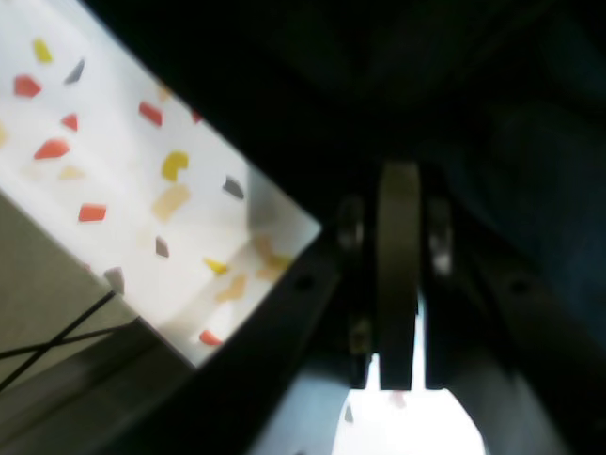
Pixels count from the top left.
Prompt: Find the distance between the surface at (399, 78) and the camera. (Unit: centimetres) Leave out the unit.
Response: 15.9

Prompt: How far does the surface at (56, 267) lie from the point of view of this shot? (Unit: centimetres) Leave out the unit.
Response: 112.9

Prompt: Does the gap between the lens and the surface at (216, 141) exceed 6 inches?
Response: Yep

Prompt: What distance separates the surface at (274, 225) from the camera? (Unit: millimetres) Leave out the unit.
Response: 193

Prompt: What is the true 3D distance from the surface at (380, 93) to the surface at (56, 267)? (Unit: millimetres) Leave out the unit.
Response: 1094

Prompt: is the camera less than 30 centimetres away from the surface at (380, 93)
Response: Yep

